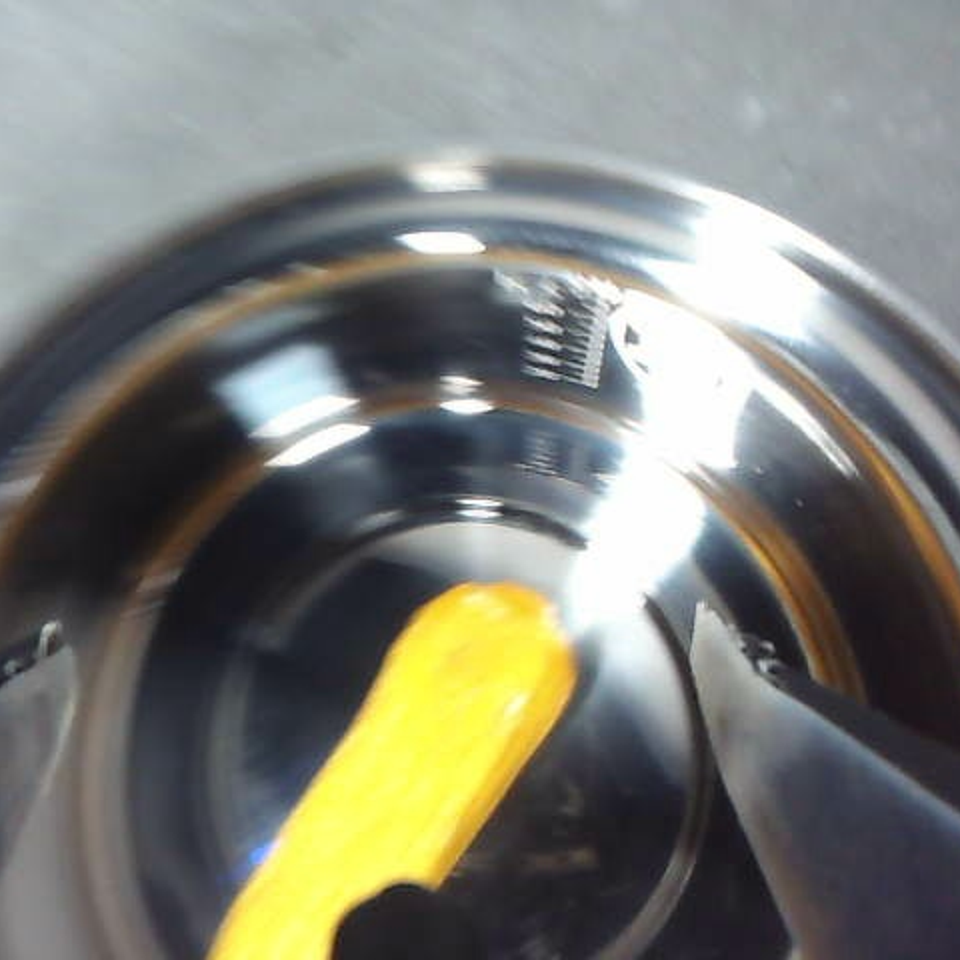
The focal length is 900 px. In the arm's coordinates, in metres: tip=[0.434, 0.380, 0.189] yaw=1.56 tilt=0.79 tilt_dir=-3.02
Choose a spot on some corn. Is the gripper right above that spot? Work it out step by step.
Corn: pixel (407, 771)
Spot straight below the gripper: (429, 723)
Offset right in the image ~ -0.005 m
Offset up in the image ~ -0.009 m
Image right, in the arm's axes = (cos(yaw), sin(yaw)) = (cos(1.56), sin(1.56)) = (0.011, 1.000)
Image up, in the arm's axes = (-sin(yaw), cos(yaw)) = (-1.000, 0.011)
Move = offset right * image right + offset up * image up = -0.005 * (0.011, 1.000) + (-0.009) * (-1.000, 0.011) = (0.009, -0.005) m
Goal = tip + move = (0.434, 0.380) + (0.009, -0.005) = (0.443, 0.375) m
Length of the move = sqrt(0.009**2 + (-0.005)**2) = 0.010 m
Lined up (within 0.02 m)? 0.010 < 0.02, so yes
